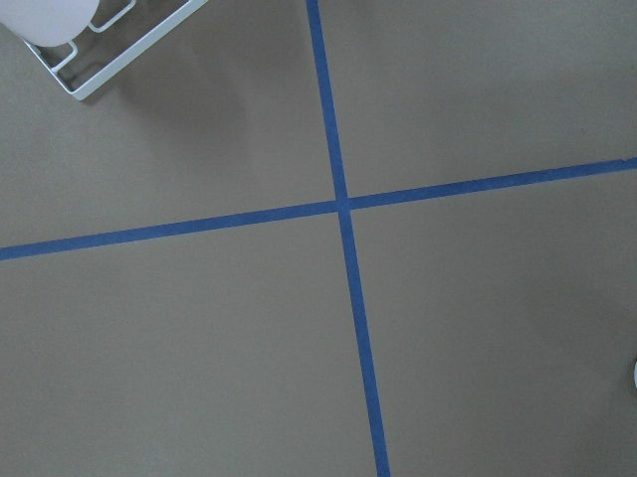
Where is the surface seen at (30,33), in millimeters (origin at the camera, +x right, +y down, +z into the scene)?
(-186, -134, 297)

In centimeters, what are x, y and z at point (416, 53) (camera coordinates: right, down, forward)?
(8.2, -15.8, 38.9)

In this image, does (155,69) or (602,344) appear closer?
(602,344)

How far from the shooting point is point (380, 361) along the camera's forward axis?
0.367 m

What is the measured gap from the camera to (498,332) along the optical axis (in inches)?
14.45

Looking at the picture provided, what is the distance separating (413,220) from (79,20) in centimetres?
27.7

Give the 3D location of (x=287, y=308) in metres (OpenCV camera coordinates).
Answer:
(-0.026, 0.054, 0.372)

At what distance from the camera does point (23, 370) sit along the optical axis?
14.63 inches

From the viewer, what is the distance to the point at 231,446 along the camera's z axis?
363 mm

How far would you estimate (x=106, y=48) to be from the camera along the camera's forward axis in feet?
1.285

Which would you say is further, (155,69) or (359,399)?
(155,69)

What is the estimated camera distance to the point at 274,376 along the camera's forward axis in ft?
1.206

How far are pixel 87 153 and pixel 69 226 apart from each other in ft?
0.204

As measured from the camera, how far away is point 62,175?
38.5 centimetres

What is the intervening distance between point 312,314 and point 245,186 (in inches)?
4.65

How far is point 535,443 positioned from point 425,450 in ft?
0.283

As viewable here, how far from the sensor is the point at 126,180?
38.3cm

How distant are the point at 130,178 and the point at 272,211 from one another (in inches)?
4.75

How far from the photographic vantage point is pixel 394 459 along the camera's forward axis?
0.360 metres

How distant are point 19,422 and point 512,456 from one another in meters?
0.391
